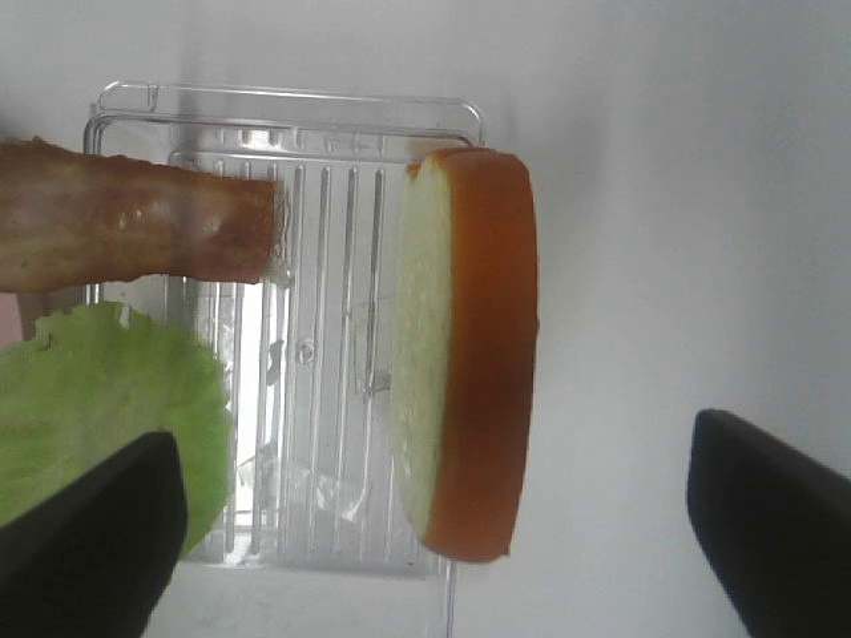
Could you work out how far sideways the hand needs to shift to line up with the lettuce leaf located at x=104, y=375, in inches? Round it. Probably 4 in left.
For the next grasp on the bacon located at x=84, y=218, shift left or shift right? My answer: left.
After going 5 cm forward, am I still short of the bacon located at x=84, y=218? Yes
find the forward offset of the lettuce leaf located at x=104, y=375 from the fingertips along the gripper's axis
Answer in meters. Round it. 0.11 m more.
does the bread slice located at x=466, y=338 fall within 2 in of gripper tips Yes
